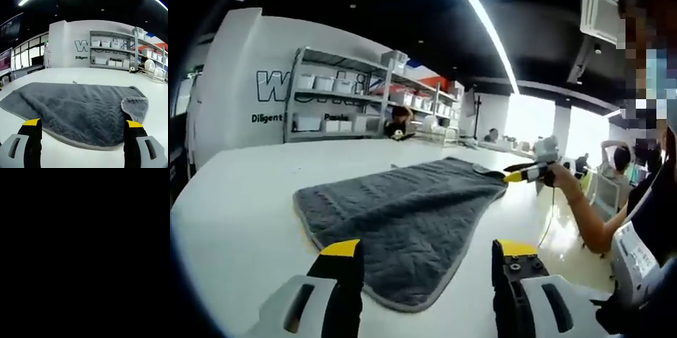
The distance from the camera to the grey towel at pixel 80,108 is twenty-two centimetres.
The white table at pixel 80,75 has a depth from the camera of sixty-five centimetres.
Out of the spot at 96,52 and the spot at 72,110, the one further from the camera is the spot at 96,52.
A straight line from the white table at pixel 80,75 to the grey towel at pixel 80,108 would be forty-six centimetres long.
